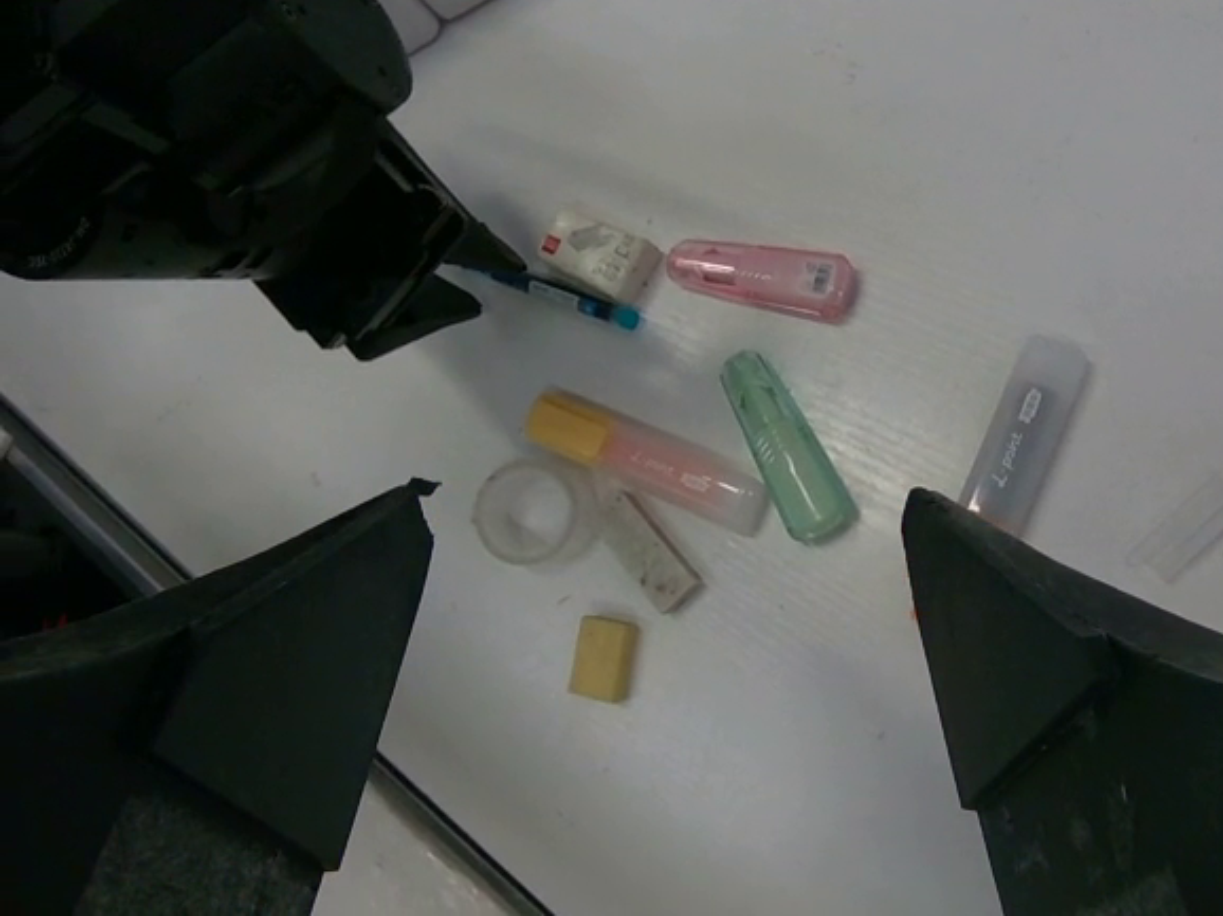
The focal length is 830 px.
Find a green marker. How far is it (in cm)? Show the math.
Position in the image: (790, 449)
Opposite edges: (730, 356), (834, 538)
Size in the image = √((834 − 730)² + (538 − 356)²) = 210 px
True size ≈ 8.7 cm
Depth = focal length × true size / size in the image = 830 × 8.7 / 210 = 34.4 cm
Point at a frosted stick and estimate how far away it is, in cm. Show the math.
Position in the image: (1023, 432)
Opposite edges: (993, 418), (1059, 446)
Size in the image = √((1059 − 993)² + (446 − 418)²) = 72 px
True size ≈ 2.5 cm
Depth = focal length × true size / size in the image = 830 × 2.5 / 72 = 28.8 cm
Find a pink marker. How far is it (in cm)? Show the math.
Position in the image: (762, 278)
Opposite edges: (664, 267), (857, 291)
Size in the image = √((857 − 664)² + (291 − 267)²) = 194 px
True size ≈ 8.8 cm
Depth = focal length × true size / size in the image = 830 × 8.8 / 194 = 37.6 cm
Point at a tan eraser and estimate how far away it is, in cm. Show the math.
Position in the image: (604, 656)
Opposite edges: (596, 699), (612, 617)
Size in the image = √((612 − 596)² + (699 − 617)²) = 84 px
True size ≈ 3.4 cm
Depth = focal length × true size / size in the image = 830 × 3.4 / 84 = 33.6 cm
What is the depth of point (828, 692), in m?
0.318
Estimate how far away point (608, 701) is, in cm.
34.1
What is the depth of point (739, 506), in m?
0.343
